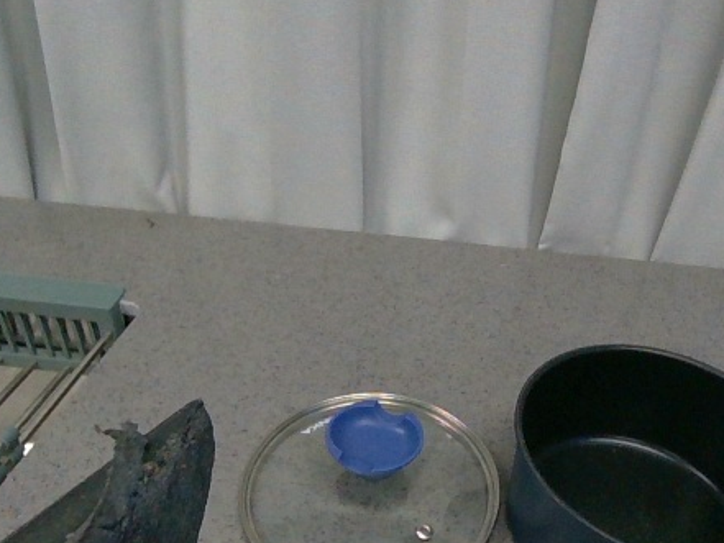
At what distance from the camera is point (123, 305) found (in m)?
0.63

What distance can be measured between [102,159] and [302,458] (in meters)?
0.47

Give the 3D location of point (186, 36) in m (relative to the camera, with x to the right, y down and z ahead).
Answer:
(-0.171, -0.230, 0.672)

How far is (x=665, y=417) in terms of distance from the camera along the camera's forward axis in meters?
0.43

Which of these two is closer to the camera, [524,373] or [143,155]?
[524,373]

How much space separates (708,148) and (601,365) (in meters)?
0.32

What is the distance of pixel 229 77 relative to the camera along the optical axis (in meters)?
0.68

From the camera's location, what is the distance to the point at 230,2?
2.118ft

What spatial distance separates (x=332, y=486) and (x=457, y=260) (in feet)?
1.08

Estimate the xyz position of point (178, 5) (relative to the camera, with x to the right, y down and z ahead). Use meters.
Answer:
(-0.176, -0.257, 0.664)

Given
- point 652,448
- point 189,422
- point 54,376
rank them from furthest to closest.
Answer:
1. point 54,376
2. point 652,448
3. point 189,422

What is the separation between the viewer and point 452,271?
673 millimetres

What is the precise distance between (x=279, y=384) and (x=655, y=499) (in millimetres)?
288

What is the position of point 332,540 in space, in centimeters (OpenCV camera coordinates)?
(-1.8, 16.4, 39.3)

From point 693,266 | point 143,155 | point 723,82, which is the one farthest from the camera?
point 143,155

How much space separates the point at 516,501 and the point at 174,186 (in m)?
0.55

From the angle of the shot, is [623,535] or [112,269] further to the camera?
[112,269]

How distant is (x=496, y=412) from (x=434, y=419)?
0.166 ft

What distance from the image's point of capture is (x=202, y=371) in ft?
1.76

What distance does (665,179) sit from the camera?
65.9 cm

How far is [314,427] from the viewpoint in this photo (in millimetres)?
449

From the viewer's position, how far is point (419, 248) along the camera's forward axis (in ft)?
2.34
